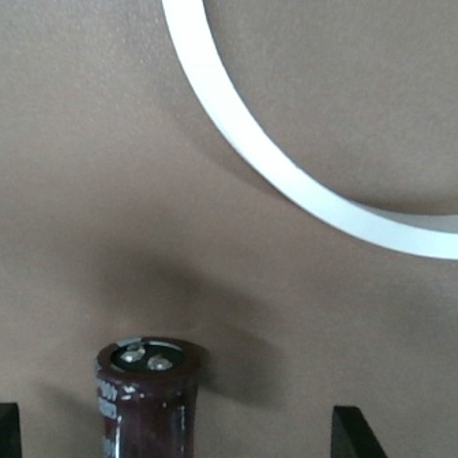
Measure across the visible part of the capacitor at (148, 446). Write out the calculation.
Real size ≈ 2.5 cm
Edge pixels: (104, 446), (194, 446)
Size in pixels = 194 − 104 = 90 px
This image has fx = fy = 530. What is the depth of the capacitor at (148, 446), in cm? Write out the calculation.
Depth = focal length × real size ÷ size in pixels = 530 × 2.5 ÷ 90 = 14.7 cm
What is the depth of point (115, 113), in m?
0.149
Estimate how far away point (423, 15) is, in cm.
14.4
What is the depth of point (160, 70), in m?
0.147
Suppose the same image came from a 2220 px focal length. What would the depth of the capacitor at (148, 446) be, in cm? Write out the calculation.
Depth = focal length × real size ÷ size in pixels = 2220 × 2.5 ÷ 90 = 61.7 cm
